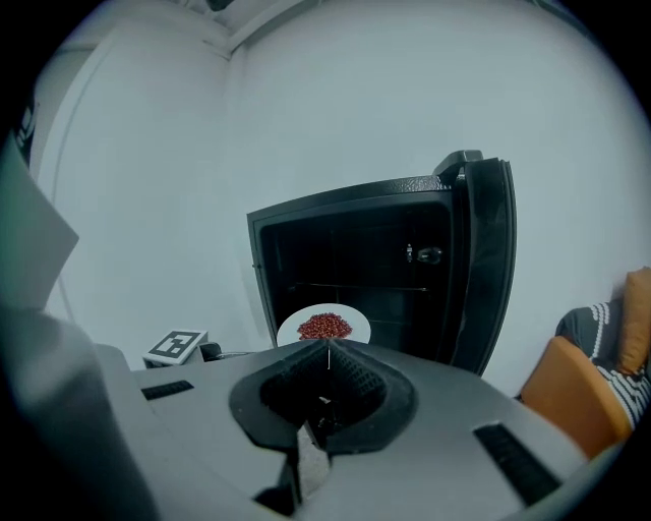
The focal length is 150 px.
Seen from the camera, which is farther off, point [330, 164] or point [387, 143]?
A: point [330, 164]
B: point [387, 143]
A
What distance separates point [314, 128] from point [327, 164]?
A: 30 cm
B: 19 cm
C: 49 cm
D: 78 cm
B
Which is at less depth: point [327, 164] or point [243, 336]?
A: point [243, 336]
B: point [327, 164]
B
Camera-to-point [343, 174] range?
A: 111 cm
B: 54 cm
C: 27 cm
B
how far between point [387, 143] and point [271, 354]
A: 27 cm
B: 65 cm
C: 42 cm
B
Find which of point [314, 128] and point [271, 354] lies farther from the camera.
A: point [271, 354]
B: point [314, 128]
B
